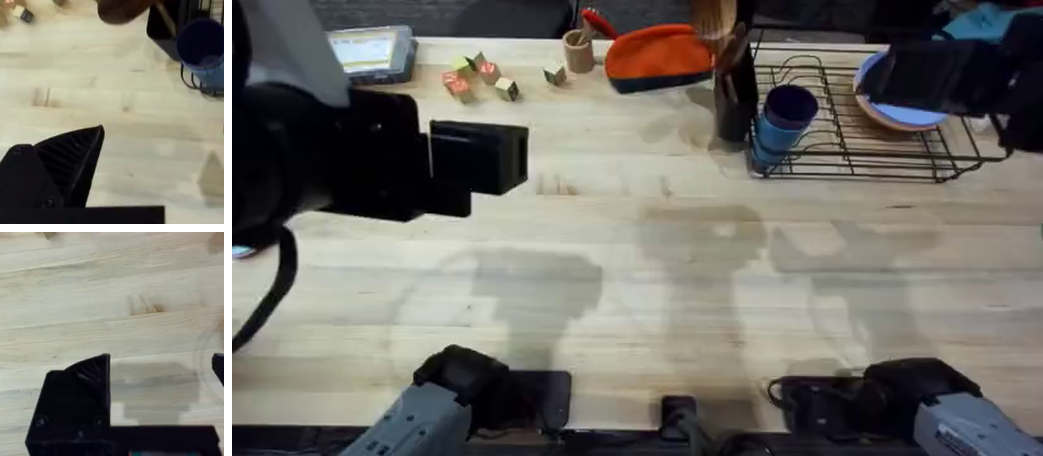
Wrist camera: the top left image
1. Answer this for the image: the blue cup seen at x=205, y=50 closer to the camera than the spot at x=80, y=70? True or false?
True.
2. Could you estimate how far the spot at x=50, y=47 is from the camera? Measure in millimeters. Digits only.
683
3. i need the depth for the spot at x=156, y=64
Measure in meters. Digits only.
0.540
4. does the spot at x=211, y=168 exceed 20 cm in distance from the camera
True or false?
True.
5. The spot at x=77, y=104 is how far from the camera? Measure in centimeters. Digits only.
60.6
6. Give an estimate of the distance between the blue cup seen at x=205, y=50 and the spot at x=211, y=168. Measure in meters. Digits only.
0.204
